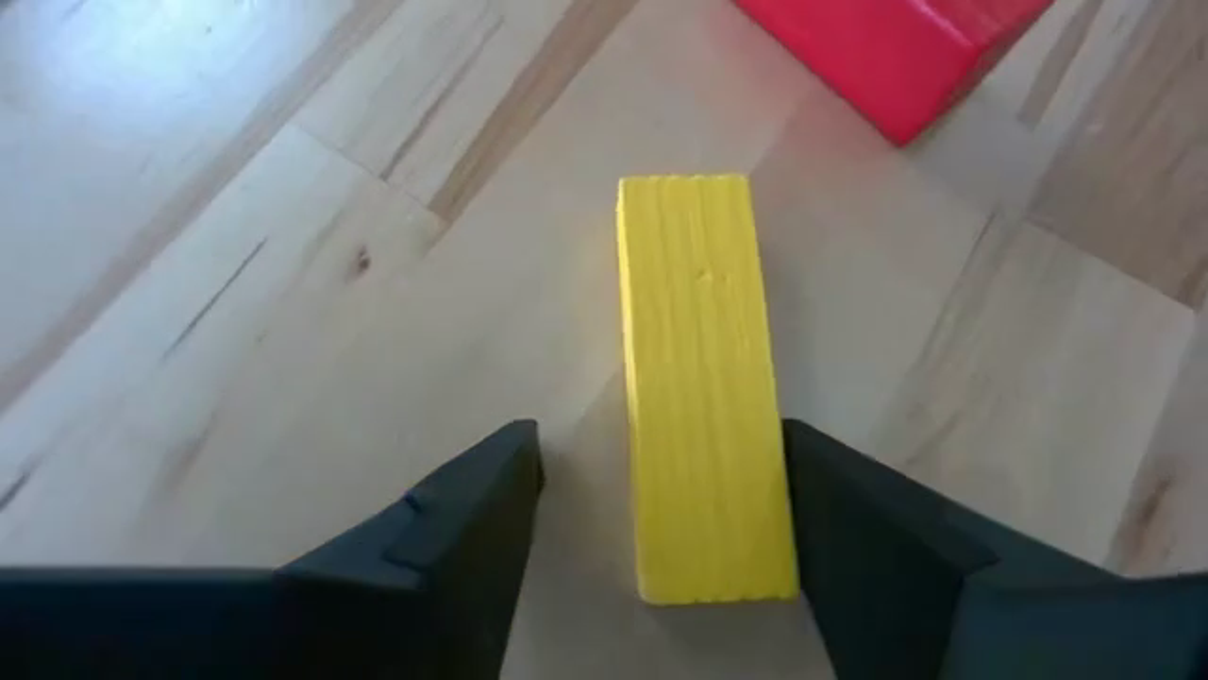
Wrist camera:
- What does the yellow bar measure lengthwise?
1: 6.6 cm 2: 12.0 cm
- 1
- How broad is the yellow bar?
1: 2.2 cm 2: 4.5 cm 3: 1.1 cm
- 1
